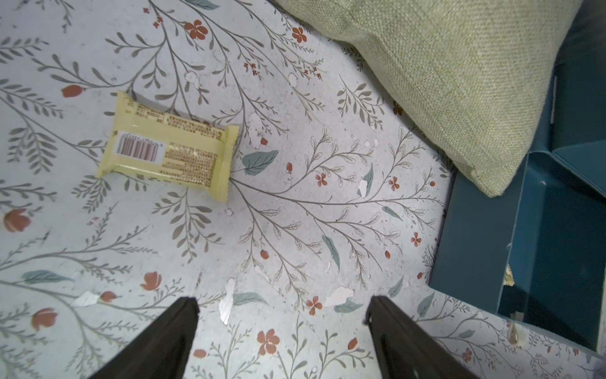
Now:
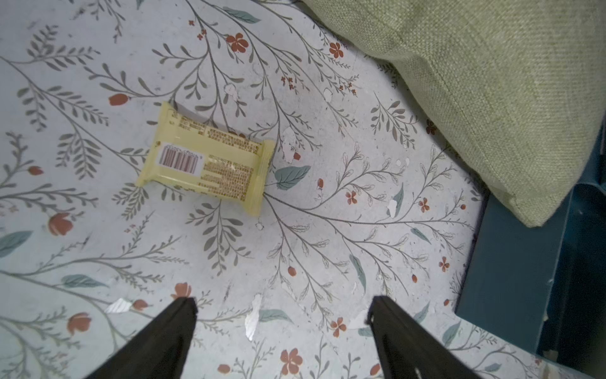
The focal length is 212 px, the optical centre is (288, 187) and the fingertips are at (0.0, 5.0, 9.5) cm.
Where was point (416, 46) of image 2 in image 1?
[367, 24]
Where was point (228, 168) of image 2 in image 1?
[191, 154]
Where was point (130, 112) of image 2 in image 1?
[85, 103]
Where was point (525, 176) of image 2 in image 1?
[480, 147]
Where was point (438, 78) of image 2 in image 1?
[391, 55]
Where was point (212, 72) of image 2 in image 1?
[171, 60]
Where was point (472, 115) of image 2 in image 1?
[426, 90]
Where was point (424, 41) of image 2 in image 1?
[373, 18]
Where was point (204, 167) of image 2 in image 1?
[165, 155]
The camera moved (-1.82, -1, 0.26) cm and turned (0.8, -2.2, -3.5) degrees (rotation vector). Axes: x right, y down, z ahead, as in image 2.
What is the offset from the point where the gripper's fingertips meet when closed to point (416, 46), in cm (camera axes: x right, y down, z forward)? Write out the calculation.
Match in image 1: (367, 24)
Lens distortion: small
Without the rotation = (367, 24) rotated by (-0.8, 2.2, 3.5) degrees = (385, 31)
Shift in x = 385 - 416 = -31 px
Pixels from centre = 385 - 288 = 97 px
Depth = (focal length * move right - pixels from centre * move ahead) / shift = (212 * (-1.82) - 97 * 0.26) / (-31) = (-385.84 - 25.22) / (-31) = -411.06 / (-31) = 13.3 cm
Right of the camera ~ 8.1 cm
Down from the camera ~ -8.3 cm
From the fingertips = (right, down, depth) - fingertips = (8.1, -8.3, 13.3) - (0.0, 5.0, 9.5) = (8.1, -13.3, 3.8) cm
Is that point where the fingertips would close? no
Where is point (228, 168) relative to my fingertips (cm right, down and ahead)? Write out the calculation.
Match in image 1: (191, 154)
Lens distortion: small
Without the rotation = (191, 154) rotated by (-0.8, 2.2, 3.5) degrees = (203, 152)
Shift in x = 203 - 228 = -25 px
Pixels from centre = 203 - 288 = -85 px
Depth = (focal length * move right - pixels from centre * move ahead) / shift = (212 * (-1.82) - (-85) * 0.26) / (-25) = (-385.84 - (-22.1)) / (-25) = -363.74 / (-25) = 14.5 cm
Right of the camera = (x - centre x) * depth / focal length = (228 - 288) * 14.5 / 212 = -4.1 cm
Down from the camera = (y - centre y) * depth / focal length = (168 - 187) * 14.5 / 212 = -1.3 cm
From the fingertips = (right, down, depth) - fingertips = (-4.1, -1.3, 14.5) - (0.0, 5.0, 9.5) = (-4.1, -6.3, 5.0) cm
Is that point where the fingertips would close? no
